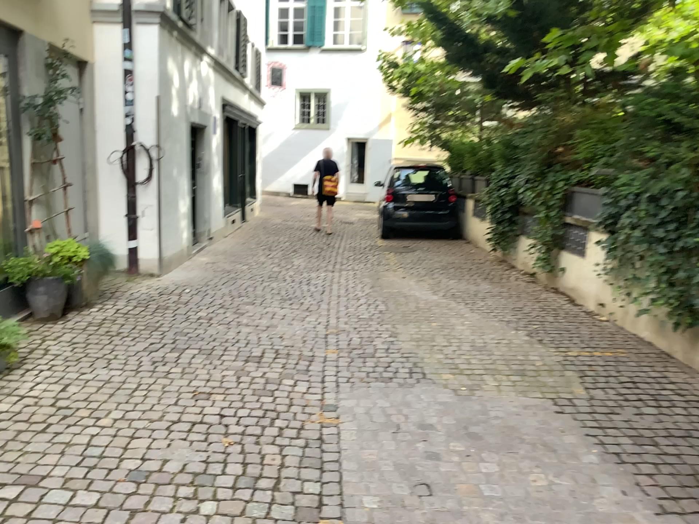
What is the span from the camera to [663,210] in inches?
178

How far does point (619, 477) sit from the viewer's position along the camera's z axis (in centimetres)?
275

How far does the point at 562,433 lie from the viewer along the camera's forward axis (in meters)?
3.19

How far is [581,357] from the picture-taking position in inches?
179

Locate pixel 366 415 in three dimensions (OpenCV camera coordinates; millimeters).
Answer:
(129, 894, 3393)

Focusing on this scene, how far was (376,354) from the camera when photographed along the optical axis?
4.47m

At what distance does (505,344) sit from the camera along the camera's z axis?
15.9 ft

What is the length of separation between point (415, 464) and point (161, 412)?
1448 millimetres

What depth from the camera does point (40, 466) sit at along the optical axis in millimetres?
2564

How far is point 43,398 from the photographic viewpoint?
129 inches

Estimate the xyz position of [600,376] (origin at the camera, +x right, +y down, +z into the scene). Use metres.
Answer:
(1.83, 0.82, 4.13)

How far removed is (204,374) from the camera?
12.7 ft

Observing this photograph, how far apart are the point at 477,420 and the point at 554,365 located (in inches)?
50.6

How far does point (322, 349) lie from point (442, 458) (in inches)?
71.0

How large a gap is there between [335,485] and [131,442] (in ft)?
3.49

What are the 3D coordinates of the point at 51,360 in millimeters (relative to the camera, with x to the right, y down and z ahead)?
(-1970, 662, 3910)

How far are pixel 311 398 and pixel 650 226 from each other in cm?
315
